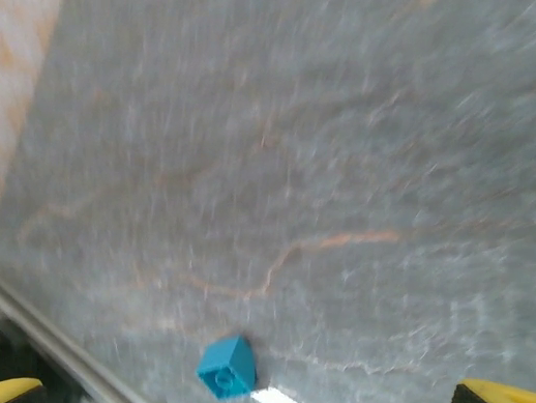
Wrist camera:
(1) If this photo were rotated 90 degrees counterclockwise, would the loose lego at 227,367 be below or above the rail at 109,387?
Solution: Above
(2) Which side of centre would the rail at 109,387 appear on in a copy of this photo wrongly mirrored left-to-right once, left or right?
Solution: Right
